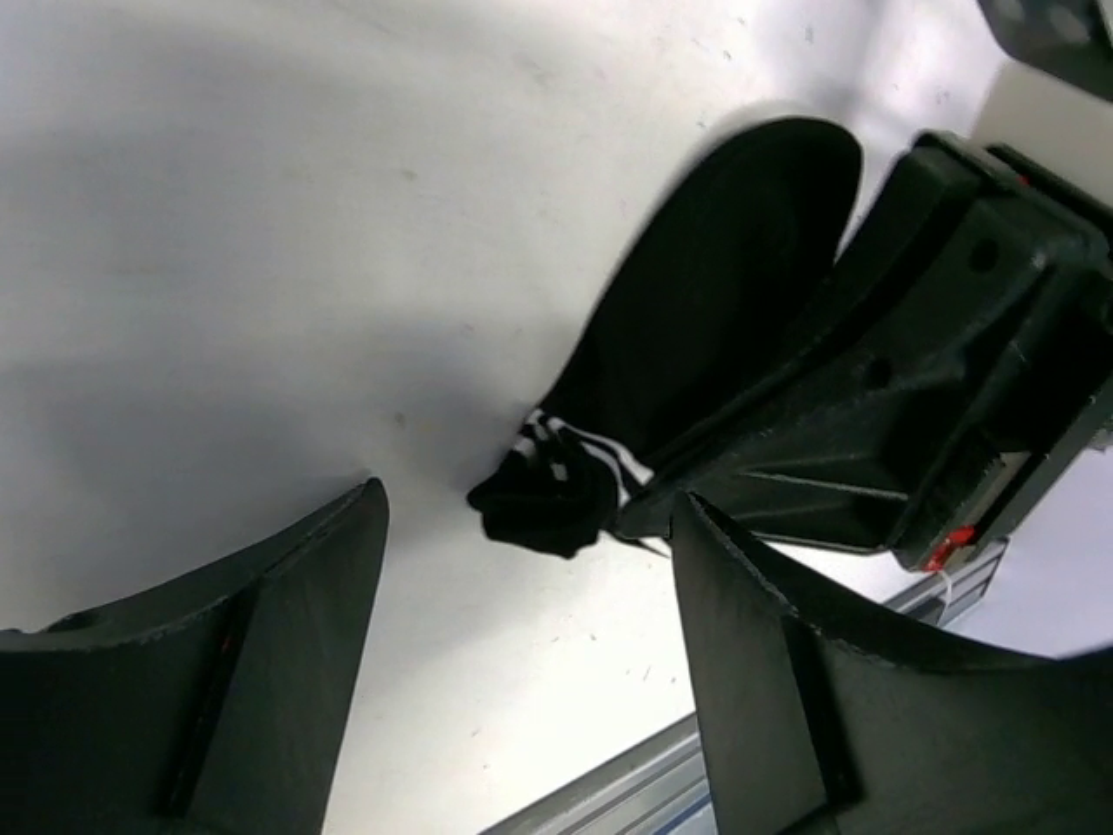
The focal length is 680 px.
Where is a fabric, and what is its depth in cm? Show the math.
Location: (693, 313)
Edge pixels: (541, 550), (824, 122)
Span in the image = sqrt((824 - 541)^2 + (550 - 122)^2) = 513 px
True span: about 14.7 cm
Distance = focal length * true span / span in the image = 680 * 14.7 / 513 = 19.5 cm
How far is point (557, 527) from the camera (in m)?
0.17
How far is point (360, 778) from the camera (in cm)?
19.0
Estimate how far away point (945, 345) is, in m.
0.15
